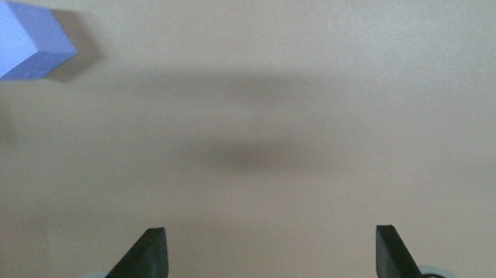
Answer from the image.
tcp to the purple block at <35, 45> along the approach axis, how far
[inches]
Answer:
The purple block at <35, 45> is 8.5 inches ahead.
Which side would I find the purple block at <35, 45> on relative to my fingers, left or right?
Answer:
left
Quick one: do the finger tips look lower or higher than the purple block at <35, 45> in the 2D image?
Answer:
The finger tips are lower in the 2D image.
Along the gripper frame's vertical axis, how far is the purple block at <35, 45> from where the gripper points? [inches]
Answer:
Move 3.7 inches up.
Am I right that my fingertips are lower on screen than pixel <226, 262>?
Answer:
No.
